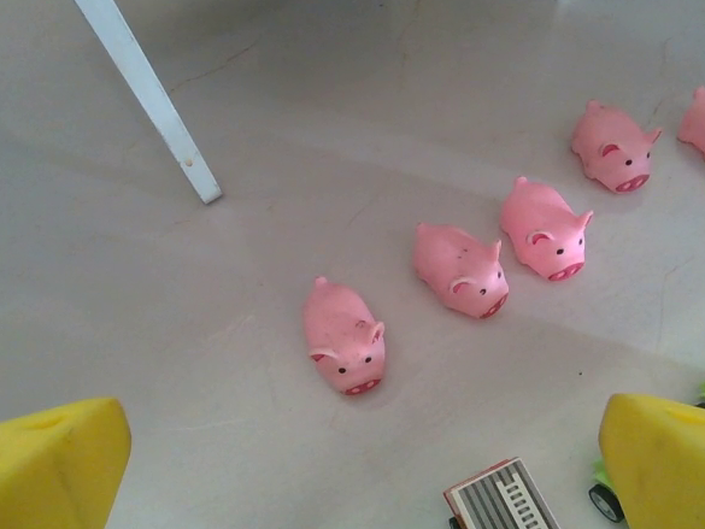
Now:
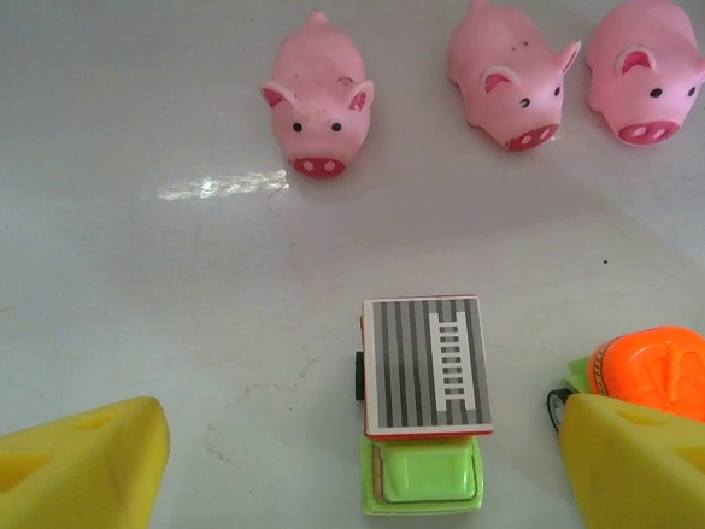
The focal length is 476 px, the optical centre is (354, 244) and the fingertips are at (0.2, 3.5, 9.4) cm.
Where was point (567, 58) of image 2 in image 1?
[496, 252]
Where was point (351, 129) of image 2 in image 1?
[377, 355]
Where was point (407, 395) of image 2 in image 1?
out of view
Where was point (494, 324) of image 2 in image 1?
[530, 453]
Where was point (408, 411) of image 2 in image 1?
out of view
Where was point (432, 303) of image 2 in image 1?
[494, 475]
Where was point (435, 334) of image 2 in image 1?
[506, 496]
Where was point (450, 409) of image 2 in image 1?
out of view
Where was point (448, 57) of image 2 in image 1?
[414, 268]
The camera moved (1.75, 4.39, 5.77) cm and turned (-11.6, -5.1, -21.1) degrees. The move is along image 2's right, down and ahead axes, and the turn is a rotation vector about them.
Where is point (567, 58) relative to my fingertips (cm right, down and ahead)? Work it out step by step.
Match in image 1: (496, 252)
Lens distortion: small
With the camera's turn undone = (496, 252) rotated by (11.6, 5.1, 21.1) degrees = (549, 217)
Parallax in y = 217 − 58 = 159 px
Pixels from centre = 217 − 244 = -27 px
Depth = (focal length × move down − pixels from centre × move ahead) / parallax = (476 × 4.39 − (-27) × 5.77) / 159 = (2089.64 − (-155.79)) / 159 = 2245.43 / 159 = 14.1 cm
Right of the camera = (x − centre x) × depth / focal length = (567 − 354) × 14.1 / 476 = 6.3 cm
Down from the camera = (y − centre y) × depth / focal length = (58 − 244) × 14.1 / 476 = -5.5 cm
Offset = (right, down, depth) − fingertips = (6.3, -5.5, 14.1) − (0.2, 3.5, 9.4) = (6.1, -9.0, 4.7) cm
If I closed now, would that point be between the fingertips? no
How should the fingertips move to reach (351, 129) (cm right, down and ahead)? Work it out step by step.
Match in image 1: (377, 355)
Lens distortion: small
With the camera's turn undone = (377, 355) rotated by (11.6, 5.1, 21.1) degrees = (394, 267)
Parallax in y = 267 − 129 = 138 px
Pixels from centre = 267 − 244 = 23 px
Depth = (focal length × move down − pixels from centre × move ahead) / parallax = (476 × 4.39 − 23 × 5.77) / 138 = (2089.64 − 132.71) / 138 = 1956.93 / 138 = 14.2 cm
Right of the camera = (x − centre x) × depth / focal length = (351 − 354) × 14.2 / 476 = -0.1 cm
Down from the camera = (y − centre y) × depth / focal length = (129 − 244) × 14.2 / 476 = -3.4 cm
Offset = (right, down, depth) − fingertips = (-0.1, -3.4, 14.2) − (0.2, 3.5, 9.4) = (-0.3, -6.9, 4.8) cm
If I closed now, would that point be between the fingertips? no
